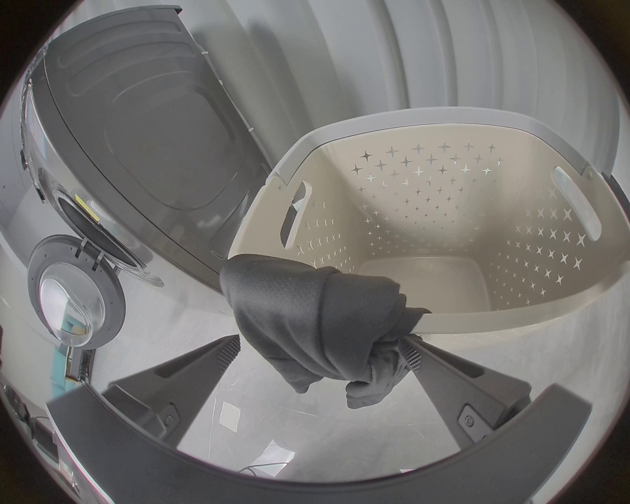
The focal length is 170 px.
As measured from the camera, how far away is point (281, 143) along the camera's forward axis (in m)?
0.55

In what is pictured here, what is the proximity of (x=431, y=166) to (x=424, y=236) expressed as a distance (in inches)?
6.73

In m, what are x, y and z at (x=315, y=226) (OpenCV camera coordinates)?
(0.000, -0.036, 0.250)

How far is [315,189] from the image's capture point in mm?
247

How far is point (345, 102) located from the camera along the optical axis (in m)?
0.45

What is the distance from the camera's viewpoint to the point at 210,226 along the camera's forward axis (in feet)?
0.92

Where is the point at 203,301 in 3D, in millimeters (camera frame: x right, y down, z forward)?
(-304, 135, 400)

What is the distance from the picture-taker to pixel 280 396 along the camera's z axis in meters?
0.34

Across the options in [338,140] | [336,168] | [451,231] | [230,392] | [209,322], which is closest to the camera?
[338,140]

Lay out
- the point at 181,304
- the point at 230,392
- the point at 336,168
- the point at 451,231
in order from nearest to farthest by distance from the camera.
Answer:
the point at 336,168 < the point at 451,231 < the point at 230,392 < the point at 181,304

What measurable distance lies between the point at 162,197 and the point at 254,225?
19.6 centimetres

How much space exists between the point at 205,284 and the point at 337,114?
24.30 inches

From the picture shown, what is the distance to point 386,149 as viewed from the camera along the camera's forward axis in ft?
0.72

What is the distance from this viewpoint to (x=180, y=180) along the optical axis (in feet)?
0.73

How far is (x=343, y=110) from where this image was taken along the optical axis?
0.47 m

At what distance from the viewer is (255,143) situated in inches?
16.38

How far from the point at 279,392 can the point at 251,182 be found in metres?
0.54

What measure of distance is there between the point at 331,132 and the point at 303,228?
0.15m

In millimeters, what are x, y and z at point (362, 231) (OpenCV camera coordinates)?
(103, -43, 370)

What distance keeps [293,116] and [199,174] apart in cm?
40.8

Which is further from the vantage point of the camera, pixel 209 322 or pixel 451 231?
pixel 209 322

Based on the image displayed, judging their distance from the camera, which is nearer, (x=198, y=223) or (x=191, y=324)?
(x=198, y=223)
